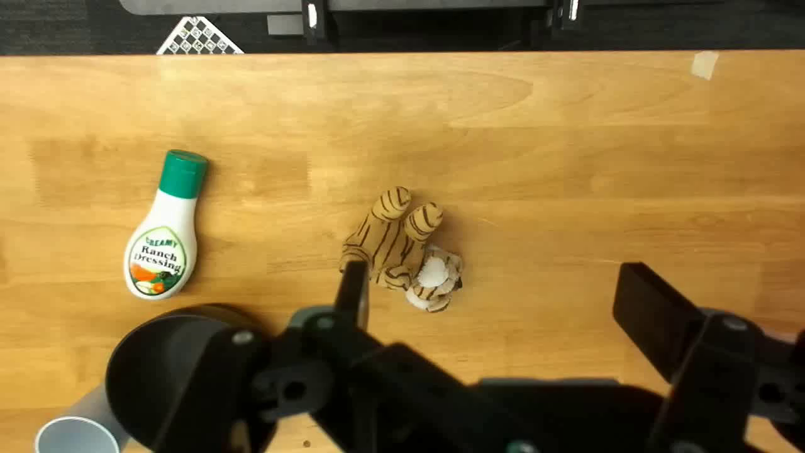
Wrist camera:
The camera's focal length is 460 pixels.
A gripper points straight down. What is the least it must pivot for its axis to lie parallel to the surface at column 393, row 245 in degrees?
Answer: 58°
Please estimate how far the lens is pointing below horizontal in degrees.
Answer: 74°
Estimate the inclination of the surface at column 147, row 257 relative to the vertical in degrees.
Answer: 87°
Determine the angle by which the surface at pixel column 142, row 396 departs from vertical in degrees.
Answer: 20°
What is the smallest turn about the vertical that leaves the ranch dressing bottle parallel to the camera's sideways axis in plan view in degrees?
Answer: 70°
